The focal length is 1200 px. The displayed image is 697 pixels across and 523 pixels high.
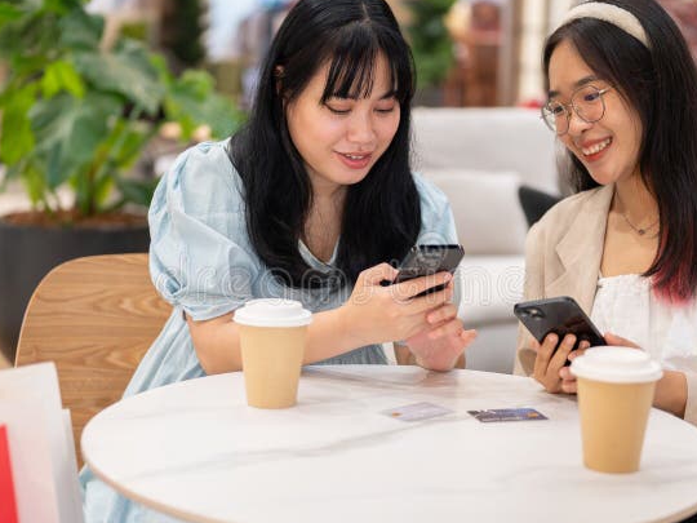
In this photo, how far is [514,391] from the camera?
1.75 meters

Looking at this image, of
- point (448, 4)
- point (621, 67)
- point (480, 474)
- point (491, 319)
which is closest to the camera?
point (480, 474)

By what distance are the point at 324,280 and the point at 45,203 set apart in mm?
2822

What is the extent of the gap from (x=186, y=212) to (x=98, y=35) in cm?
290

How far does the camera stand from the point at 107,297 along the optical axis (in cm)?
226

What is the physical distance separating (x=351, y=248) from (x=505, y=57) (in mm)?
6401

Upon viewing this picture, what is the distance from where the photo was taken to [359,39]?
1.94 metres

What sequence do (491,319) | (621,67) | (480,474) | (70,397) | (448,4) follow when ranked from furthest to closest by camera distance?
(448,4) → (491,319) → (70,397) → (621,67) → (480,474)

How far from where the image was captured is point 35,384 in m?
1.35

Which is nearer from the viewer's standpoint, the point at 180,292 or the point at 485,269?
the point at 180,292

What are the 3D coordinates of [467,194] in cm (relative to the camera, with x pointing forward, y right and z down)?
(506, 50, -28)

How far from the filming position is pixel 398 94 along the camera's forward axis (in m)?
2.04

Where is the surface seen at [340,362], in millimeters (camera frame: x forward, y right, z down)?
(2085, -15, 174)

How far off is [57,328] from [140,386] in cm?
26

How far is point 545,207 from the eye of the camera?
430 centimetres

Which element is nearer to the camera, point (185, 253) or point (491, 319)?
point (185, 253)

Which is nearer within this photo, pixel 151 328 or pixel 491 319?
pixel 151 328

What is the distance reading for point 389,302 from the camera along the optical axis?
1708mm

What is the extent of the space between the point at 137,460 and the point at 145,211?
14.8ft

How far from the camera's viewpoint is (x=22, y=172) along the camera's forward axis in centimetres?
468

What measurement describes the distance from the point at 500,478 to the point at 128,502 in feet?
2.46

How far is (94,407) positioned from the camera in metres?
2.25

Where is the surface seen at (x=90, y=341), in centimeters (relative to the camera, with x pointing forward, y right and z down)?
(224, -48, 15)
